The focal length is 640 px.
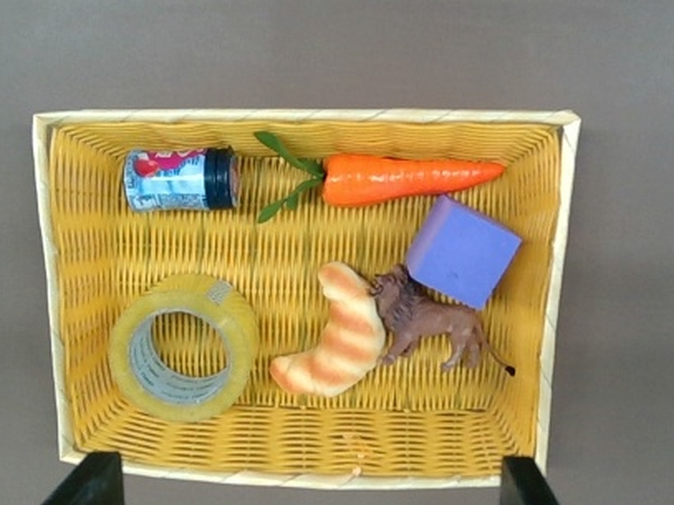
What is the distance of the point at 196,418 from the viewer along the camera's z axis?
1.694ft

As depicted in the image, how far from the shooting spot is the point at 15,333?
1.855ft

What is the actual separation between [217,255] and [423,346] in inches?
7.38

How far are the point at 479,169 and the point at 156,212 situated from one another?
0.263 m

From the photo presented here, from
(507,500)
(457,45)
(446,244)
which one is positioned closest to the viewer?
(507,500)

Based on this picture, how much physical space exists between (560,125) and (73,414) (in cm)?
44.0

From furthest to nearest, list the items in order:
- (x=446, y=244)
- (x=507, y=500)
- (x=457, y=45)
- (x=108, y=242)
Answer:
(x=108, y=242)
(x=457, y=45)
(x=446, y=244)
(x=507, y=500)

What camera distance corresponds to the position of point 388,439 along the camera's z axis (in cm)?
52.9

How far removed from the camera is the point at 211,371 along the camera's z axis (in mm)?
558

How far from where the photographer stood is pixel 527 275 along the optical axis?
494 millimetres

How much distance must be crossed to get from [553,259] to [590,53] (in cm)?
16.9

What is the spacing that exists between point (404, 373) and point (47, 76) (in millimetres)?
381

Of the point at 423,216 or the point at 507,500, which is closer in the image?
the point at 507,500

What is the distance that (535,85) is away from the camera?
0.499m

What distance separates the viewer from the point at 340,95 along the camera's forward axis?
1.671 feet

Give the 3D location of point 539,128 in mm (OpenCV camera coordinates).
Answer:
(146, -90, 455)

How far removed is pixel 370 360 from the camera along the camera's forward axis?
0.516 meters

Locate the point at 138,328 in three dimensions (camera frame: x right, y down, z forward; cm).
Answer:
(-15.5, 5.9, 50.7)

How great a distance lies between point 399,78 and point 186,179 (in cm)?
18.4

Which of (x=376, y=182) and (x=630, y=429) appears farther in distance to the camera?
(x=630, y=429)

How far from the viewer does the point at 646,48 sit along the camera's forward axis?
1.605ft

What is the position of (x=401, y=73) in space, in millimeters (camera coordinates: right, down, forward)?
(51, -142, 503)
